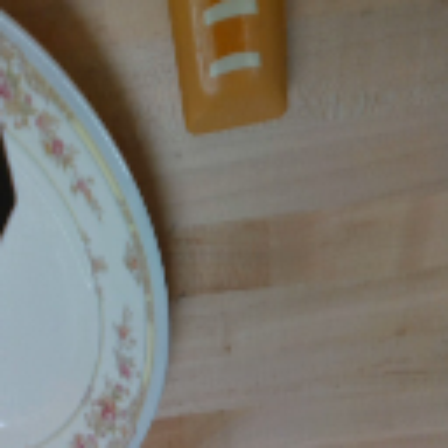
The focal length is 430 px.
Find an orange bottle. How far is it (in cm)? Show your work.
Position in the image: (232, 54)
Opposite edges: (180, 66), (285, 66)
Size in the image = 285 - 180 = 105 px
Real size ≈ 4.4 cm
Depth = focal length · real size / size in the image = 430 · 4.4 / 105 = 18.0 cm
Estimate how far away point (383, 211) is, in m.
0.228
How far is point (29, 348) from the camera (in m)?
0.253
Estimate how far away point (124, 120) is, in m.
0.205
